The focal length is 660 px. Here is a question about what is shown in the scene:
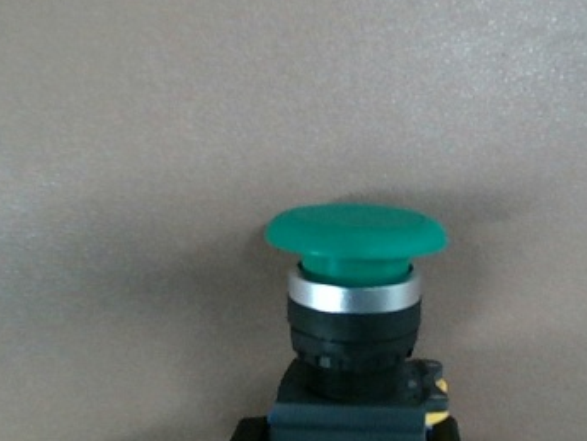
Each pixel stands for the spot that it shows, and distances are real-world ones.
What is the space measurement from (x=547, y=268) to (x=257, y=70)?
0.08m

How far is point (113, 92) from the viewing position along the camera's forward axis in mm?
163

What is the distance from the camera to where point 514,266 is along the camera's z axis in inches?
6.01

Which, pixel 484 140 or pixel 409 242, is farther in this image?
pixel 484 140

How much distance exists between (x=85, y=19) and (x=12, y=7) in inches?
0.69

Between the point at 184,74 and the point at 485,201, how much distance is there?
0.253 ft

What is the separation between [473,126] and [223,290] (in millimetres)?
72

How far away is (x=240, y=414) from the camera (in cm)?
16.7

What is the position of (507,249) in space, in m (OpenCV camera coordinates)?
(0.051, 0.007, 0.152)

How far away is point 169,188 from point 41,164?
3.1cm

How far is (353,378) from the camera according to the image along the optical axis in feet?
0.44

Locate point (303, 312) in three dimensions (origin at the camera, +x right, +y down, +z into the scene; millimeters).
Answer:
(2, 19, 136)

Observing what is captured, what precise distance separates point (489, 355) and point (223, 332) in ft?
0.21

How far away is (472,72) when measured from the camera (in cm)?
14.9

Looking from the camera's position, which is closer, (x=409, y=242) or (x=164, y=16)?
(x=409, y=242)

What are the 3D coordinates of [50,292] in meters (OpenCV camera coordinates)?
(-0.059, 0.017, 0.171)

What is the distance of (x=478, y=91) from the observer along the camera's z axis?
0.490ft

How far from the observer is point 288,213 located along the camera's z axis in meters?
0.14

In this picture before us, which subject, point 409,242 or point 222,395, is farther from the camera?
point 222,395

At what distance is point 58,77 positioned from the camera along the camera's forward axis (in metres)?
0.16

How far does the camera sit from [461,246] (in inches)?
6.06
